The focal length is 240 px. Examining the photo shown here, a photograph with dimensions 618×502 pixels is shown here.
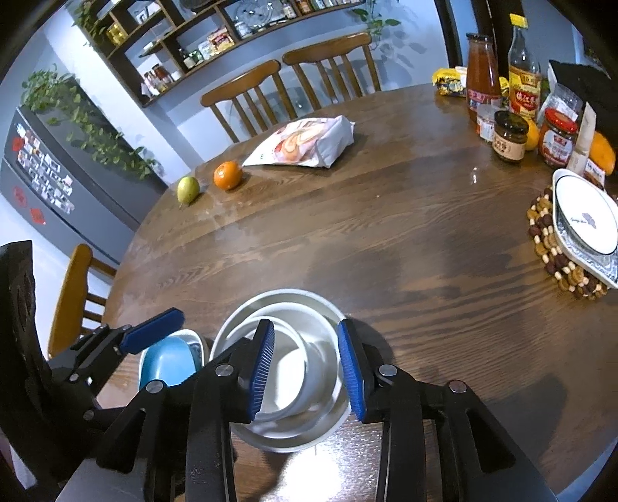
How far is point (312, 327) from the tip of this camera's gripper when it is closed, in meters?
0.06

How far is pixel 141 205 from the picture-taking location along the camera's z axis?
1155 mm

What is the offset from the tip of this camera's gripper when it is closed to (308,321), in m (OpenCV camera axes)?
(0.000, 0.010, 0.064)

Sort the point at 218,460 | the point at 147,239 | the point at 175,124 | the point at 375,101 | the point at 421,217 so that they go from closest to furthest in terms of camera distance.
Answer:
the point at 218,460 → the point at 421,217 → the point at 375,101 → the point at 147,239 → the point at 175,124

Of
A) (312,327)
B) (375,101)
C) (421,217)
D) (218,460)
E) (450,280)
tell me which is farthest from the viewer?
(375,101)

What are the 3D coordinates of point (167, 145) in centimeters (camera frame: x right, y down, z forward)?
(-82.6, -70.7, 111.1)

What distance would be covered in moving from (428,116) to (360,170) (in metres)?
0.22

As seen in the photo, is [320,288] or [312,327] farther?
[320,288]

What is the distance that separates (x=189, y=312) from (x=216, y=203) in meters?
0.24

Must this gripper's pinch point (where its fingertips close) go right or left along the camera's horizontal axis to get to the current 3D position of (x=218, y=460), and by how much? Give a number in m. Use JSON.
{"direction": "left", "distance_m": 0.023}

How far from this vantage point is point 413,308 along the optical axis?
0.705 feet

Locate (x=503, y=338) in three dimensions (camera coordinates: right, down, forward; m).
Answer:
(0.186, 0.070, 0.161)

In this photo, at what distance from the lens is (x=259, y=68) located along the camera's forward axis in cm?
81.2

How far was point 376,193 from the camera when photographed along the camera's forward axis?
0.31 metres

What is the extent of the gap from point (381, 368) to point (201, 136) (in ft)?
5.31

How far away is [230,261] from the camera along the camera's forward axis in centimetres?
34.7

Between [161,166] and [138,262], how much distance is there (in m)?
1.07

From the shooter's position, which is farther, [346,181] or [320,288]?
[346,181]

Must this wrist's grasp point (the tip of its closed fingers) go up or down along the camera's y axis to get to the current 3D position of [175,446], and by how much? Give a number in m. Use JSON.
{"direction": "down", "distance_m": 0.025}

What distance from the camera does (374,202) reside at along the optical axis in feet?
0.99

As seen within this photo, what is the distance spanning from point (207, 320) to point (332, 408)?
0.740 ft

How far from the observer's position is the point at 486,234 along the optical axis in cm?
21.6

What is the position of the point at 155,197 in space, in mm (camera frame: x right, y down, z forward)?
(-980, -437, 1270)

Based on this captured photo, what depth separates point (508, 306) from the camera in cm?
17.2

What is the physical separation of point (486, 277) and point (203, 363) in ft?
1.06

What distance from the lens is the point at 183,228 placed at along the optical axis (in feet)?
1.52
